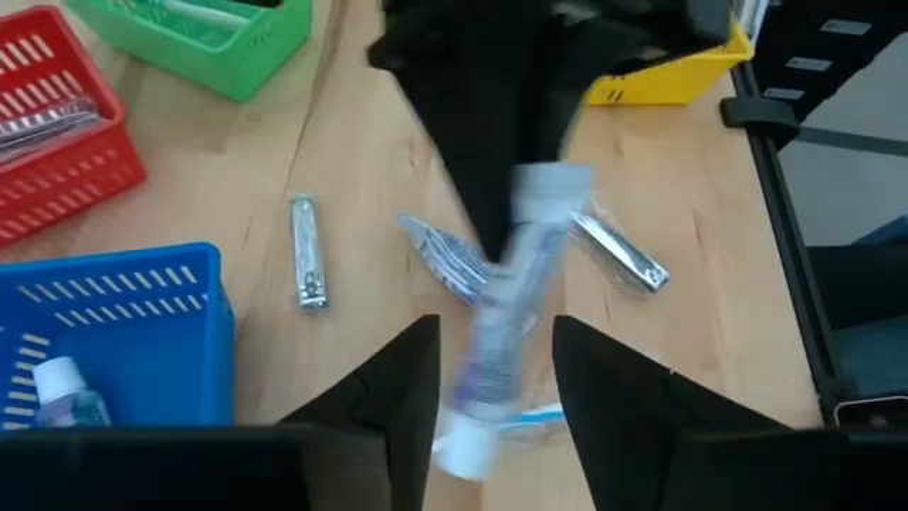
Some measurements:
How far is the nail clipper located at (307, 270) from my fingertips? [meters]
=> 0.180 meters
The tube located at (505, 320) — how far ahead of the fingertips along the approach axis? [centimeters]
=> 2.6 centimeters
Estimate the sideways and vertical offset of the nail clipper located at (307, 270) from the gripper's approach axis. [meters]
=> 0.096 meters to the left, 0.040 meters down
